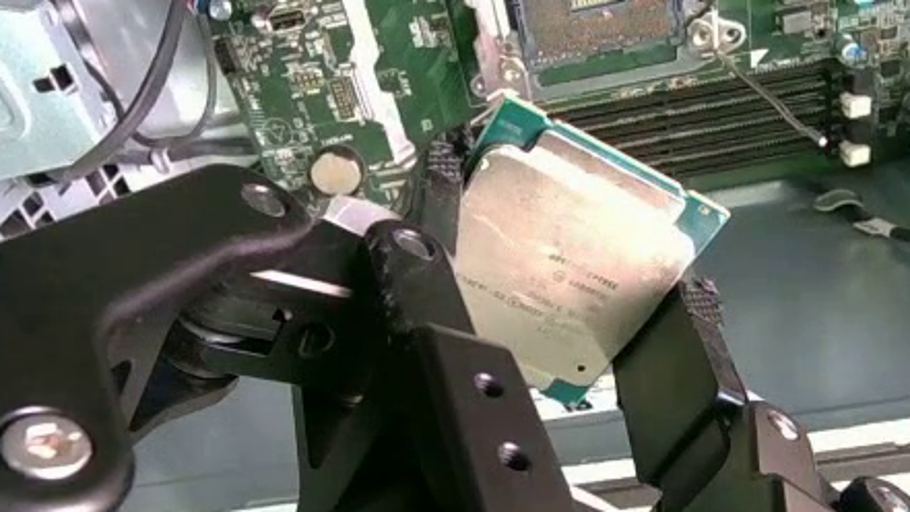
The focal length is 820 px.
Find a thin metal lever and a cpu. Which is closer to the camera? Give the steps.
Thin metal lever: pixel (778, 106), depth ~ 30.9 cm
Cpu: pixel (576, 252), depth ~ 14.4 cm
Compare the depths: 14.4 < 30.9
Closer to the camera: cpu
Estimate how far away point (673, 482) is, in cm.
12.9
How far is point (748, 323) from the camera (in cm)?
27.3
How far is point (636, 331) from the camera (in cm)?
15.4
